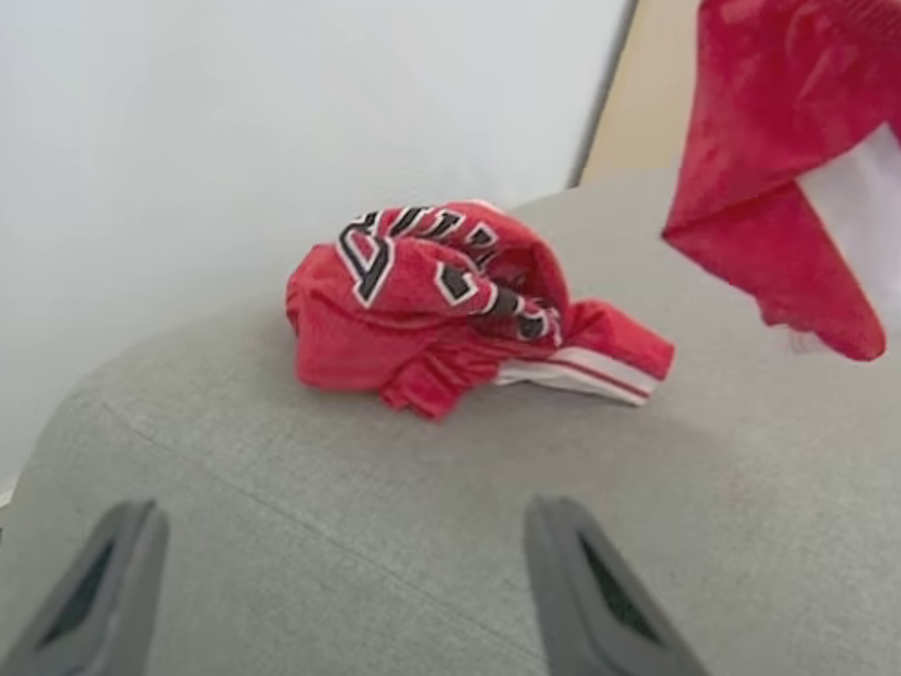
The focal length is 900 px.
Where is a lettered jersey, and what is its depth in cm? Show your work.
Location: (432, 296)
Edge pixels: (470, 201), (483, 387)
Size in pixels = √((483 - 470)² + (387 - 201)²) = 186 px
Real size ≈ 9.2 cm
Depth = focal length × real size / size in pixels = 900 × 9.2 / 186 = 44.5 cm
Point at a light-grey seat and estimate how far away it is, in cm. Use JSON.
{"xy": [858, 612], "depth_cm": 37.7}
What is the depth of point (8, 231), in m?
0.668
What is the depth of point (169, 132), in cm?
75.8
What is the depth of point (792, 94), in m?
0.308
